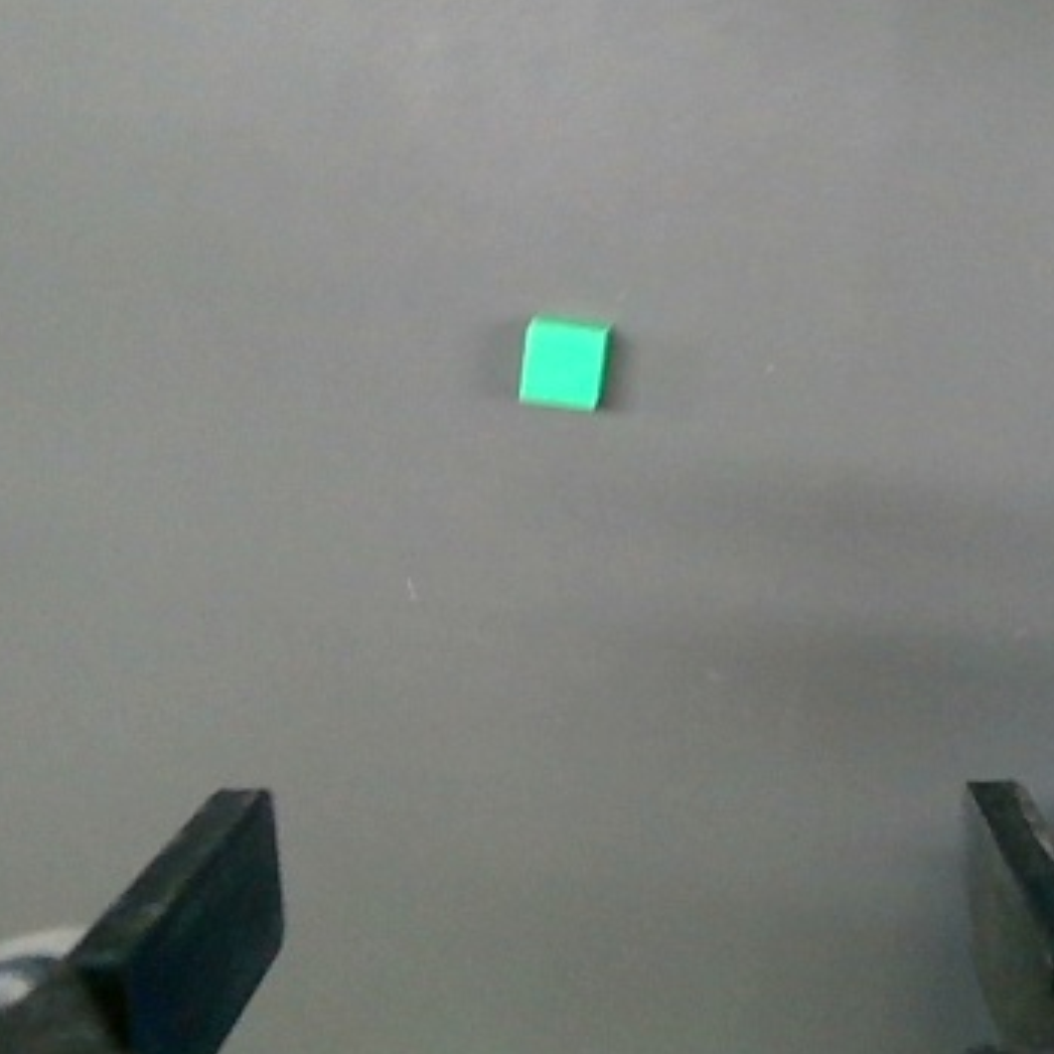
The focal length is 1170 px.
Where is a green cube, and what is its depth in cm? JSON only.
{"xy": [563, 354], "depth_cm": 53.7}
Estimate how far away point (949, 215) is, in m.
0.55
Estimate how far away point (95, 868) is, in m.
0.63
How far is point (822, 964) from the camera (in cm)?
63.2
